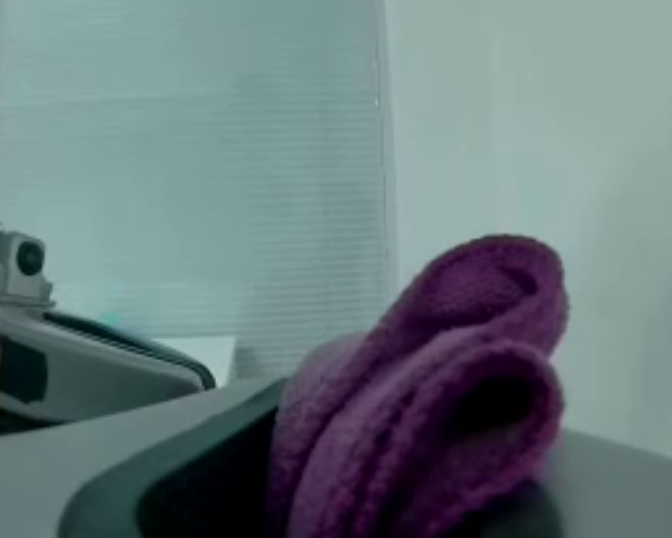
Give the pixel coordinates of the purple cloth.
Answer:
(421, 405)

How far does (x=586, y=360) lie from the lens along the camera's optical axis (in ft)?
2.458

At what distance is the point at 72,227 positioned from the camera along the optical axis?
3.050 ft

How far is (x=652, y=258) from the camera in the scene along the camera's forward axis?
560mm

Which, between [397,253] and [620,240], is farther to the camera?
[397,253]

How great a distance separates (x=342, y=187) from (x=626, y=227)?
634 mm

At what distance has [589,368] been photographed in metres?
0.742

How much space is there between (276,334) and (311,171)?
16.75 inches

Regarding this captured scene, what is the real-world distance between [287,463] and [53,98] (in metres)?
1.180

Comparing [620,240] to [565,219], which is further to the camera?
[565,219]

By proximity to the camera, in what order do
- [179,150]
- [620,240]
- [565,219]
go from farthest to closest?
[179,150]
[565,219]
[620,240]

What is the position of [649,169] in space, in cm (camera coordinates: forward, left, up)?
(53.7, -51.5, 14.2)

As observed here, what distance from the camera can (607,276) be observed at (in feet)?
2.202

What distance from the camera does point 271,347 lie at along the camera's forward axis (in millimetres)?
1032

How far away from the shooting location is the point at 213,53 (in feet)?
2.902

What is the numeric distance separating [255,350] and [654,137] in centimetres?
97.3

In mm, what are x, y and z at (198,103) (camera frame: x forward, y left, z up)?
(905, 350, 407)

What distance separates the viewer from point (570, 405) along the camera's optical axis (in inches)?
31.65
